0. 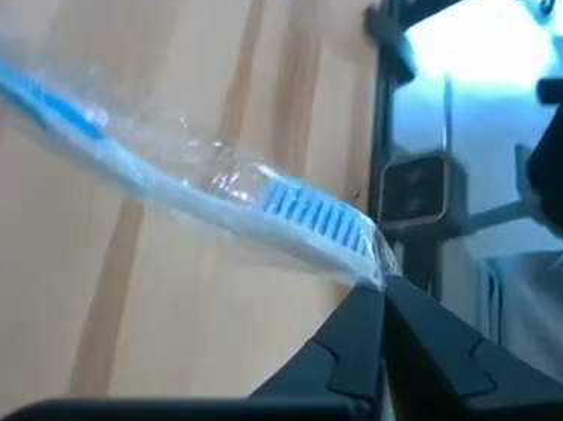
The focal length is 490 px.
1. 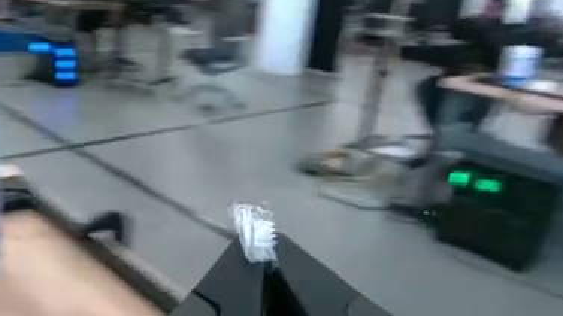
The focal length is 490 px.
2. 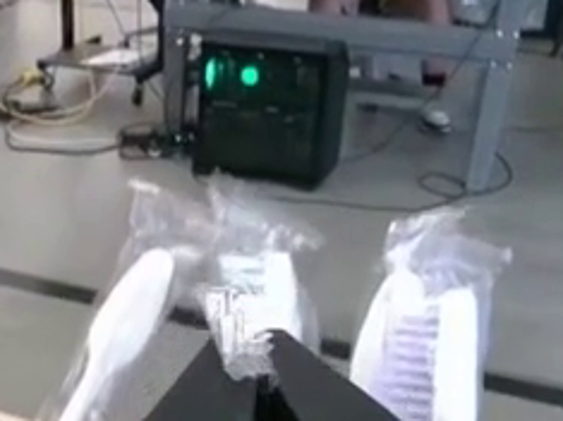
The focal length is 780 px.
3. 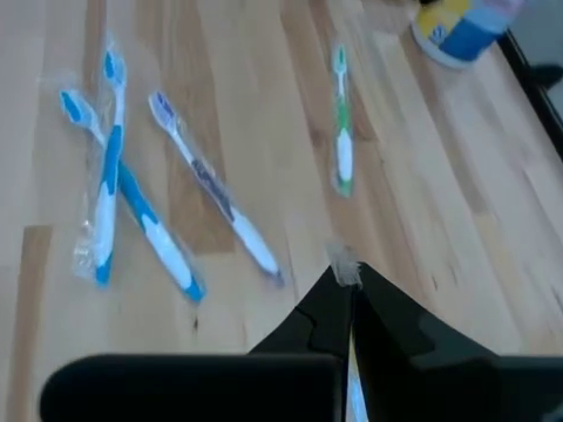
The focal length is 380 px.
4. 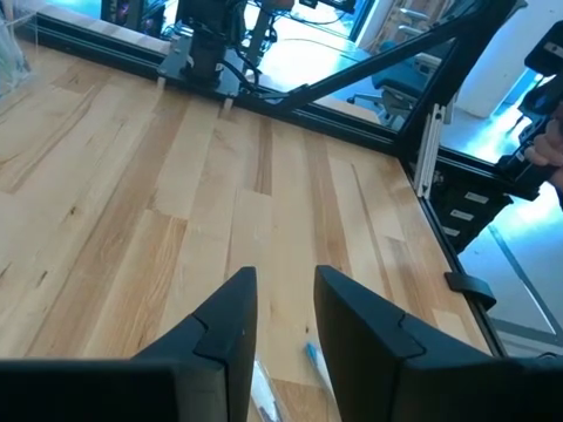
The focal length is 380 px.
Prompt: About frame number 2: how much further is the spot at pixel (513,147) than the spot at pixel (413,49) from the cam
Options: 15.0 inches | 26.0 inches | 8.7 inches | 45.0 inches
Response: 26.0 inches

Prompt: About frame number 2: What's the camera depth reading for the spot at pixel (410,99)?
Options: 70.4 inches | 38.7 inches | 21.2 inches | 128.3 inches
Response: 128.3 inches

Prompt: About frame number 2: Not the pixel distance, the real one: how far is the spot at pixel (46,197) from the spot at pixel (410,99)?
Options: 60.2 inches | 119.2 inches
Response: 60.2 inches

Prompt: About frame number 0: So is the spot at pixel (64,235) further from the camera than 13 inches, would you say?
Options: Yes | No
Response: No

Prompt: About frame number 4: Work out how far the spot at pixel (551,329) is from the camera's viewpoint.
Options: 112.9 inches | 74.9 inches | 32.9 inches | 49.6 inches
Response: 74.9 inches

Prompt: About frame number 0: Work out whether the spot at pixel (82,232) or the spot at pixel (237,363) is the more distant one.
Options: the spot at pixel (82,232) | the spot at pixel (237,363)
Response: the spot at pixel (237,363)

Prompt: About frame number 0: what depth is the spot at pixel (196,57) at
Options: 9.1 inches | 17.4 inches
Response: 9.1 inches

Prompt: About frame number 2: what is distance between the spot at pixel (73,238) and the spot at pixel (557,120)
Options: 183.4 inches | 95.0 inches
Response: 95.0 inches

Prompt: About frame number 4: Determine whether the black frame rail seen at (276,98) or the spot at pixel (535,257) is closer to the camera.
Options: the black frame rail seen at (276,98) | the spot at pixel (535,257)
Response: the black frame rail seen at (276,98)

